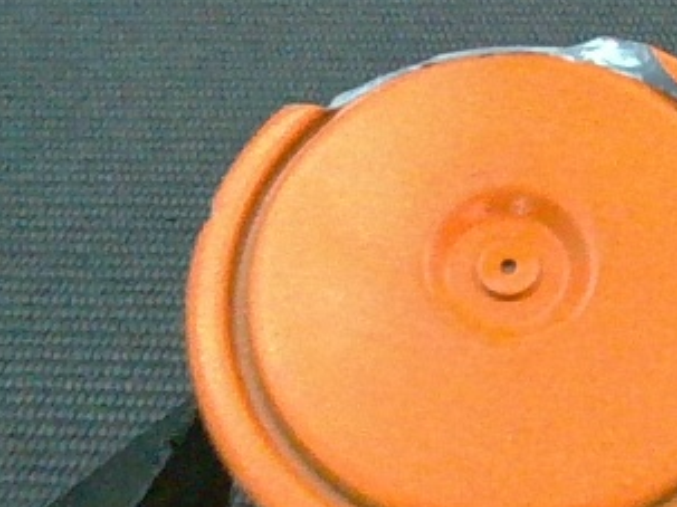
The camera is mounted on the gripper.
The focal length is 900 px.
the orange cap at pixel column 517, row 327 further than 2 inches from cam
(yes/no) Yes.
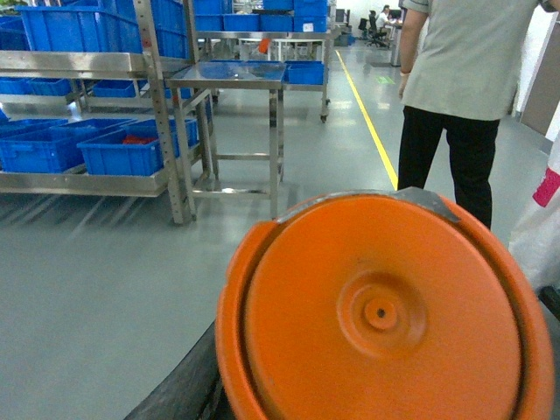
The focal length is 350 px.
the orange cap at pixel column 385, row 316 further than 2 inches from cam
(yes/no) Yes.
